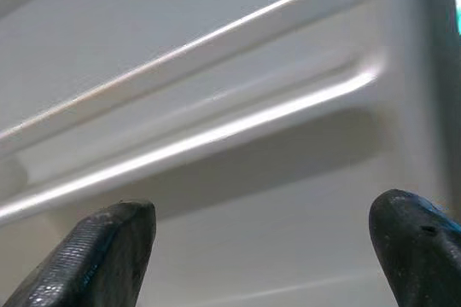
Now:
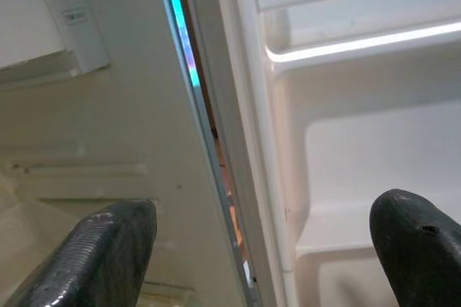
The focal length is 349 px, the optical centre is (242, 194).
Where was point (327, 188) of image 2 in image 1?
[153, 289]
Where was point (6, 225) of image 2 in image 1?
out of view
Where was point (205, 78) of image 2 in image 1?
out of view
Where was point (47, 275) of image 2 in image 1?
on the gripper
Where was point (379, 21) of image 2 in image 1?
[89, 149]
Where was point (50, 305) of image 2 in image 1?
on the gripper
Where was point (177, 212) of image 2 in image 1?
out of view
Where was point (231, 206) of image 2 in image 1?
out of view
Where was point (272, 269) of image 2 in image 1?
out of view
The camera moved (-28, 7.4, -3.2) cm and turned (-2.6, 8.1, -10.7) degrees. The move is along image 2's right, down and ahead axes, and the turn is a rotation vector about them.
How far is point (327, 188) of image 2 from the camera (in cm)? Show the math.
Same point in image 1: (153, 289)
Lens distortion: small
Without the rotation = (153, 289) rotated by (2.6, -8.1, 10.7) degrees = (84, 253)
Shift in x = 84 − 327 = -243 px
Pixels from centre = 84 − 242 = -158 px
Depth = (focal length × move right − pixels from centre × move ahead) ÷ shift = (349 × (-28) − (-158) × (-3.2)) ÷ (-243) = (-9772 − 505.6) ÷ (-243) = -10277.6 ÷ (-243) = 42.3 cm
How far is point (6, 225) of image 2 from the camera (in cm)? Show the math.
Same point in image 1: out of view, so can't triangulate
Depth ≈ 45.8 cm
